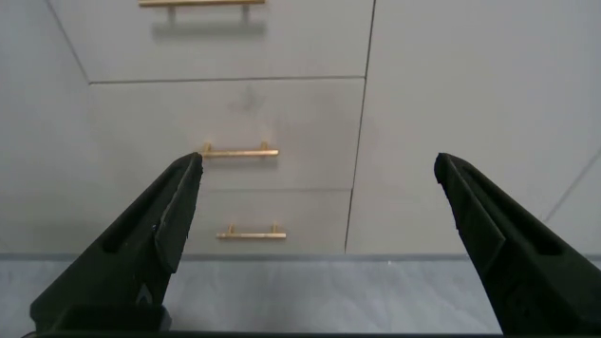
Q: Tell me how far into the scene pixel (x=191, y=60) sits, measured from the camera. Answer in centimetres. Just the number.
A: 44.3
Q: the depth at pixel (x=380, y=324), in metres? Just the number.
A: 0.715
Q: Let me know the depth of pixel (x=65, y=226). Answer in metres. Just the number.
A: 0.739
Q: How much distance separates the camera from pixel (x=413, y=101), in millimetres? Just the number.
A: 501
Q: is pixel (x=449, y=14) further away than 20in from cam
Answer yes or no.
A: no
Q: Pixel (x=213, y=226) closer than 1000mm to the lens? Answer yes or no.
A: yes
